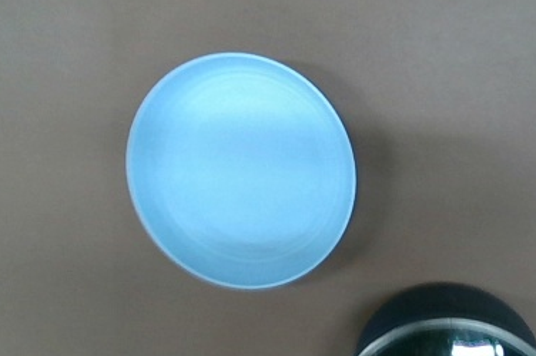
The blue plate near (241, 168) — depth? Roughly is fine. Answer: Close to 19 in.
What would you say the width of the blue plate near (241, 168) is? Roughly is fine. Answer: Just about 8 in.
